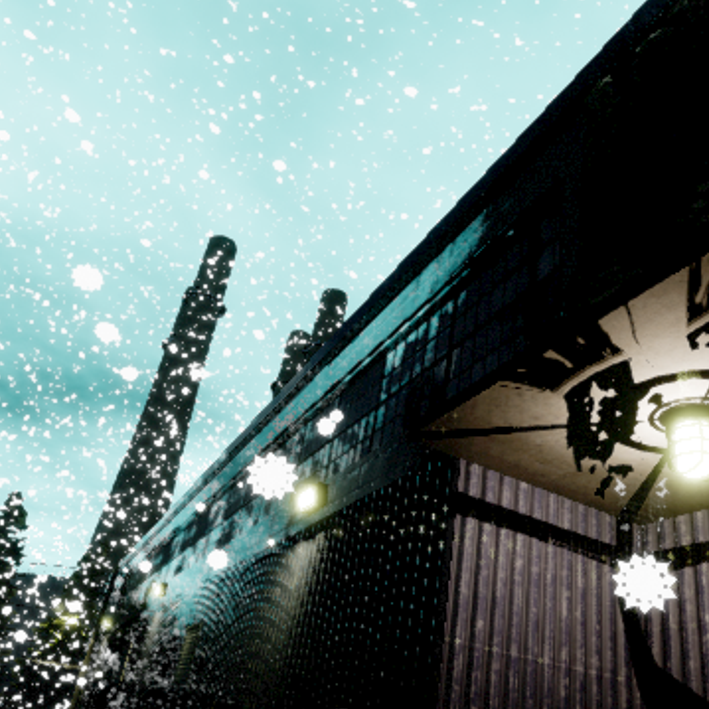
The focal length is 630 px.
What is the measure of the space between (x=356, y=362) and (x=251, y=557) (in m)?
3.39

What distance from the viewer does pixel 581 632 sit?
464cm

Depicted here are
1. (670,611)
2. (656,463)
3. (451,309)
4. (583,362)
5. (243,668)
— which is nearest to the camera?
(583,362)

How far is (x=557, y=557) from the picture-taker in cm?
485

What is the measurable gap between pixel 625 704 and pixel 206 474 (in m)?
11.0

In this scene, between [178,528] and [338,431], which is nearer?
[338,431]

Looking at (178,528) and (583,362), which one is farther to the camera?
(178,528)

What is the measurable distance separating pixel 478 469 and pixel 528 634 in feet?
4.31

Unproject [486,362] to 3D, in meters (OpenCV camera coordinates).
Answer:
(1.14, 0.09, 5.37)

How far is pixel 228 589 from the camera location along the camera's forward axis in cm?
955

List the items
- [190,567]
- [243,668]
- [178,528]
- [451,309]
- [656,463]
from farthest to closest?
[178,528] → [190,567] → [243,668] → [451,309] → [656,463]

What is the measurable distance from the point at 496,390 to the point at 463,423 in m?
0.53

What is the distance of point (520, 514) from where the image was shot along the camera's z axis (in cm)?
487

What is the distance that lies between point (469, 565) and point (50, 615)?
67.4 m

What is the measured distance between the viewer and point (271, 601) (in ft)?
24.8

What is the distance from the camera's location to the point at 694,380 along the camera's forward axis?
3466 mm

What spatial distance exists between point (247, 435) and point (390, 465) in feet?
20.4

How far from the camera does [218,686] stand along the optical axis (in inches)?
323

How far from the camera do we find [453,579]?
14.2 feet

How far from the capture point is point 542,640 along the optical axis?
444cm

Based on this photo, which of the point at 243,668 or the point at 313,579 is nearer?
the point at 313,579

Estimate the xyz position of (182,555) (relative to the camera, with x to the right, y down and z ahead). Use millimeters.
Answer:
(-4071, 4843, 14797)

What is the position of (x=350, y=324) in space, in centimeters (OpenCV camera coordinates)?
(-3, -33, 836)
